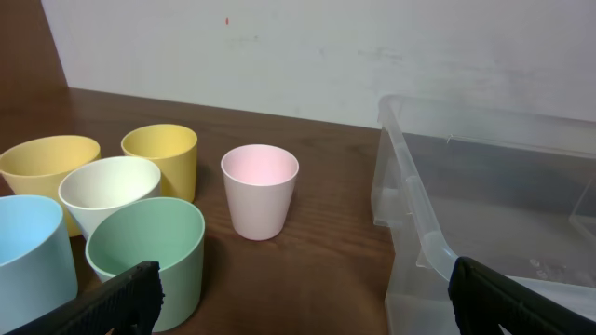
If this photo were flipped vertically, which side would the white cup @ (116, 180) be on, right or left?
left

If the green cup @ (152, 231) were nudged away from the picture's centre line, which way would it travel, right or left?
left

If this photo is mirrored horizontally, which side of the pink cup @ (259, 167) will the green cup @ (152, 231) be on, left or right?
right

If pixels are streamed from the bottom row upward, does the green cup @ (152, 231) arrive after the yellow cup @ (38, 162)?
no

